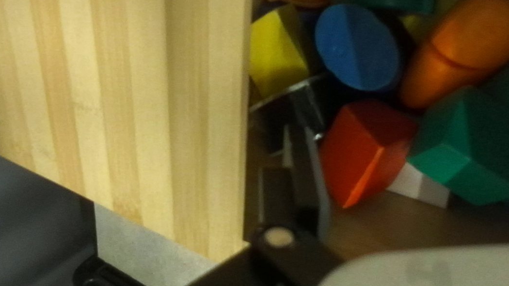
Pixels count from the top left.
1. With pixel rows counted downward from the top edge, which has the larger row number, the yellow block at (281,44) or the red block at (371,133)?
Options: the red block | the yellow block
the red block
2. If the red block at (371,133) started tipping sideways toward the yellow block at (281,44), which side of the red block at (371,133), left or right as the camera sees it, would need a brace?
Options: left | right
left
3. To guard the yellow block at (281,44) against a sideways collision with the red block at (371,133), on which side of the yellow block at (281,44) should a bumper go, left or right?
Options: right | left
right
